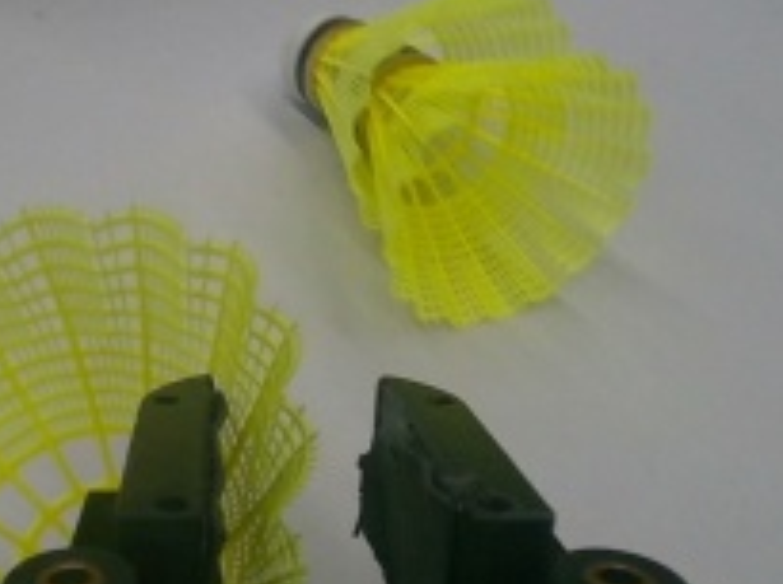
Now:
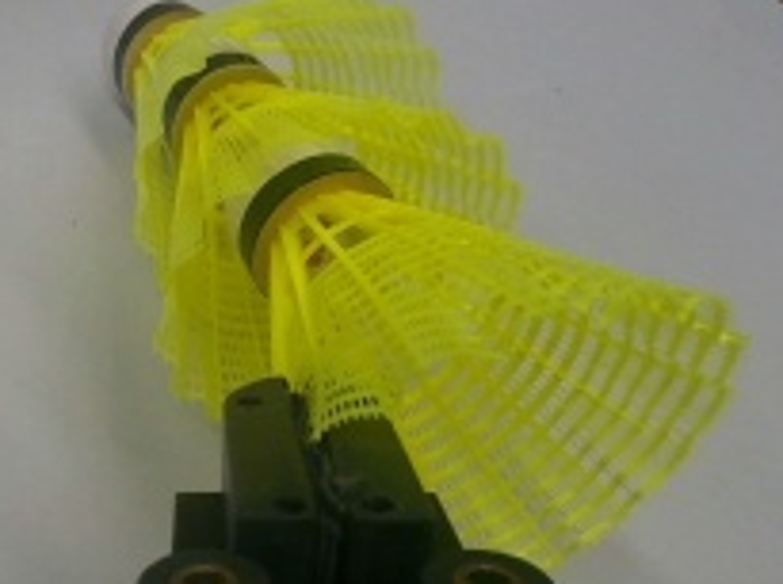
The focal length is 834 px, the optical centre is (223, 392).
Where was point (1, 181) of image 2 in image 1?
[218, 167]
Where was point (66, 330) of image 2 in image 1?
[289, 267]
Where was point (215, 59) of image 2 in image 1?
[389, 51]
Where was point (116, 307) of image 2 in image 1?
[323, 249]
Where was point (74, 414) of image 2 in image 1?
[308, 323]
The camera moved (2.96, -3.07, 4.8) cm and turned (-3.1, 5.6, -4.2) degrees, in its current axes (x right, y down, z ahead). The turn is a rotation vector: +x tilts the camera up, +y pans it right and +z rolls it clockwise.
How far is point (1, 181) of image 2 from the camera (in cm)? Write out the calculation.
In image 1: (218, 167)
Lens distortion: small
Corrected for the turn = (218, 167) rotated by (3.1, -5.6, 4.2) degrees = (154, 114)
Disparity in x = 154 - 1 = 153 px
Pixels from centre = 154 - 223 = -69 px
Depth = (focal length × move right - pixels from centre × move ahead) / disparity = (834 × 2.96 - (-69) × 4.8) / 153 = (2468.64 - (-331.2)) / 153 = 2799.84 / 153 = 18.3 cm
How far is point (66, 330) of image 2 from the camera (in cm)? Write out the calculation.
In image 1: (289, 267)
Lens distortion: small
Corrected for the turn = (289, 267) rotated by (3.1, -5.6, 4.2) degrees = (218, 223)
Disparity in x = 218 - 66 = 152 px
Pixels from centre = 218 - 223 = -5 px
Depth = (focal length × move right - pixels from centre × move ahead) / disparity = (834 × 2.96 - (-5) × 4.8) / 152 = (2468.64 - (-24)) / 152 = 2492.64 / 152 = 16.4 cm
